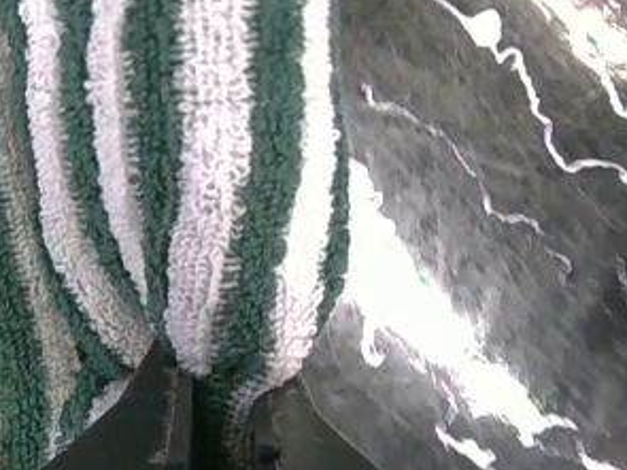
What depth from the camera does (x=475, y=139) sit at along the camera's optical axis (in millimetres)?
174

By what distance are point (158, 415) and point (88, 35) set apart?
5.5 cm

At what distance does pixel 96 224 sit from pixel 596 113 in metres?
0.11

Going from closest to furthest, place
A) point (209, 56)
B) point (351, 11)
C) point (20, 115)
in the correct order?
point (209, 56)
point (20, 115)
point (351, 11)

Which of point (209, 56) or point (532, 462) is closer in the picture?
point (209, 56)

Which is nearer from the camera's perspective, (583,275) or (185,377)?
(185,377)

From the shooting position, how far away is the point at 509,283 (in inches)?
7.01

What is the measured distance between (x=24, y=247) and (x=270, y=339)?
4.9 cm

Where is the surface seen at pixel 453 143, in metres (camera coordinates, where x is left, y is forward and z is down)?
(-0.028, 0.173, -0.019)

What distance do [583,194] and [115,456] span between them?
0.12 metres

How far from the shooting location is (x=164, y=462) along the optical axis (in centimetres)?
8.8

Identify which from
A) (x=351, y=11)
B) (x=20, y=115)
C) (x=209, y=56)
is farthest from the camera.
(x=351, y=11)

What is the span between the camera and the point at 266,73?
112 mm

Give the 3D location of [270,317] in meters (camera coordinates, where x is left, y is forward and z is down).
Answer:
(0.006, 0.116, 0.012)

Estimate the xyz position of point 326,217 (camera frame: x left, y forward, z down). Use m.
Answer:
(-0.002, 0.121, -0.002)

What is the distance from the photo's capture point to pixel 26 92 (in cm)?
13.0

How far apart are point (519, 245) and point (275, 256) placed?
0.260 feet

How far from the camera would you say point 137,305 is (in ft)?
0.43

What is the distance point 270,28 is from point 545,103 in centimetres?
8.3

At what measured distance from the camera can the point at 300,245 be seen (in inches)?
4.60

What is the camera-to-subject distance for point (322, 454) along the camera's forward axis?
0.301 ft

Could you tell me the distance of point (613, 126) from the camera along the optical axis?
0.585ft

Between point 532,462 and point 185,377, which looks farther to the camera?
point 532,462
